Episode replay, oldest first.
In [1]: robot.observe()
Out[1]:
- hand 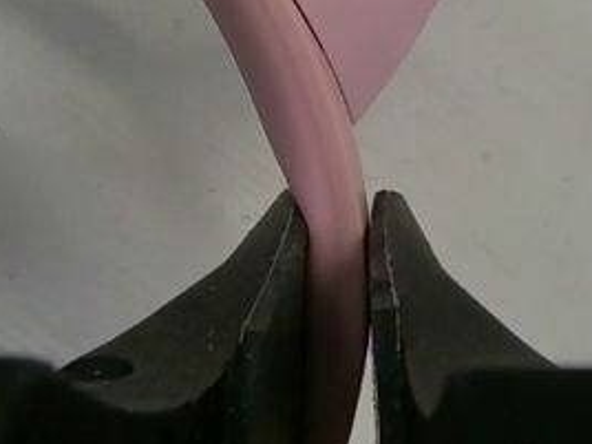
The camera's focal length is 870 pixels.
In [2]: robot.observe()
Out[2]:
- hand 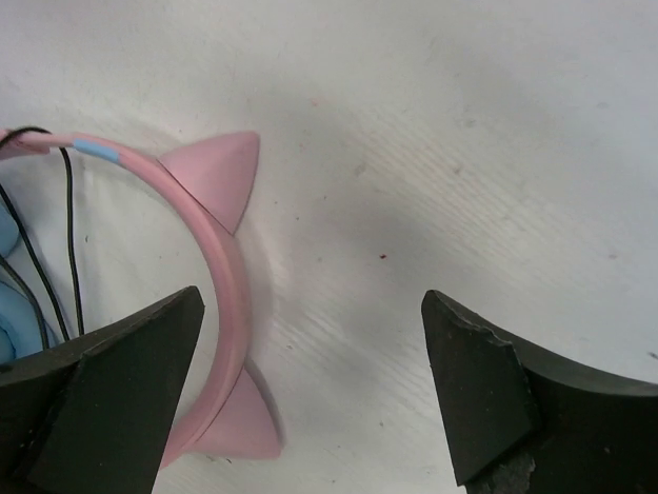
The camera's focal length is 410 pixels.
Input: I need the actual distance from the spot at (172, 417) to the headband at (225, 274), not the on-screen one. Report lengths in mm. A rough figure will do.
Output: About 84 millimetres
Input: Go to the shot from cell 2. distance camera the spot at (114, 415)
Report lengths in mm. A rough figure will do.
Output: About 90 millimetres
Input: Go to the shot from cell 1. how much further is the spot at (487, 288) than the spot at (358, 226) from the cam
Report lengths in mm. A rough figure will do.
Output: About 151 millimetres
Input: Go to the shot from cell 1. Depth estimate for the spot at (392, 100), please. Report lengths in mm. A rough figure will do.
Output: About 271 millimetres
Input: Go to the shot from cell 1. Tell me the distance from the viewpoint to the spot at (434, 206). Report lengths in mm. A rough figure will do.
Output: About 275 millimetres
